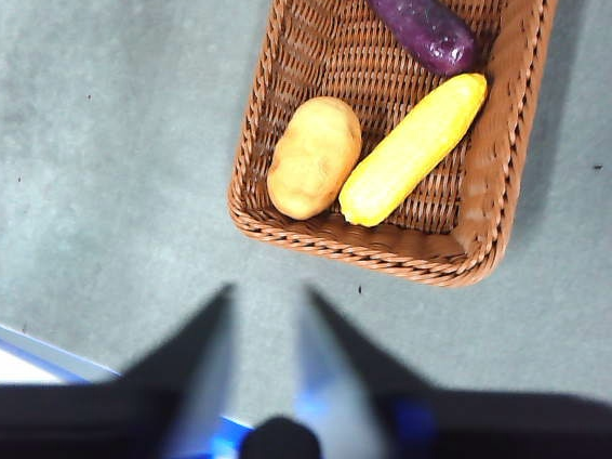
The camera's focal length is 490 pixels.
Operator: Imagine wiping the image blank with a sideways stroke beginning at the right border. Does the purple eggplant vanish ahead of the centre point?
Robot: yes
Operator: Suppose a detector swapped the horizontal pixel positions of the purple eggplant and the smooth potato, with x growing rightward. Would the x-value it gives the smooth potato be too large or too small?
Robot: too large
